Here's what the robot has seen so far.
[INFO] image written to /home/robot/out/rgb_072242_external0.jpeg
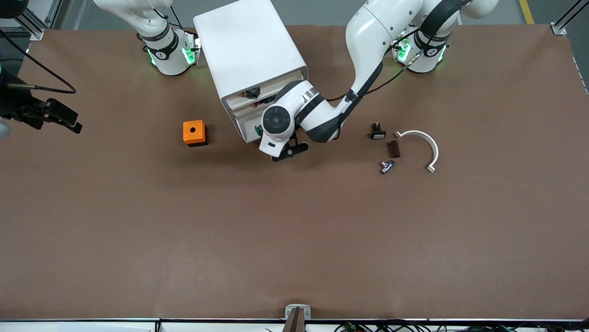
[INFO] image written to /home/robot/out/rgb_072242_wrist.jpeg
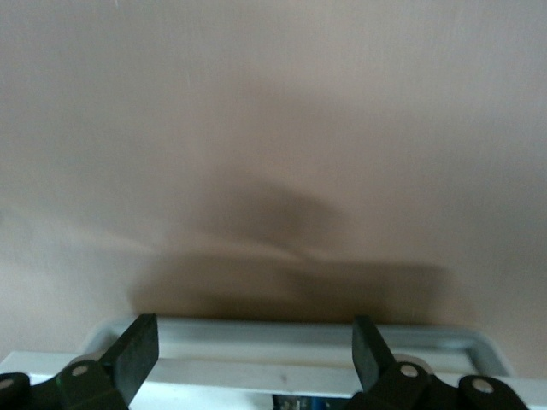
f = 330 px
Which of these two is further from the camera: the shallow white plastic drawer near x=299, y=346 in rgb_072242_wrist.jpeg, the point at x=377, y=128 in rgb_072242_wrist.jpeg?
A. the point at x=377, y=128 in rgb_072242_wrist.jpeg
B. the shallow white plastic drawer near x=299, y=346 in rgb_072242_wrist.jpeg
B
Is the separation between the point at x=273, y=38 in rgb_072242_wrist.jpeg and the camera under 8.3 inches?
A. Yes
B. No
A
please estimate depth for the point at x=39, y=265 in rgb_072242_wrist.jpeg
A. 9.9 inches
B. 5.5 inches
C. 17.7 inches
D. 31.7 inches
A
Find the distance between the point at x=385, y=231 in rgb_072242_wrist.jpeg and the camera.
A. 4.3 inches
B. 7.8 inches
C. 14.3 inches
B
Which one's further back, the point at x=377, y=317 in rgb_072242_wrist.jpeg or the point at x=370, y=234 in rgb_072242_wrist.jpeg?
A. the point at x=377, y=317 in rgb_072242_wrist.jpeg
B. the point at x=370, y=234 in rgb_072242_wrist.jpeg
A
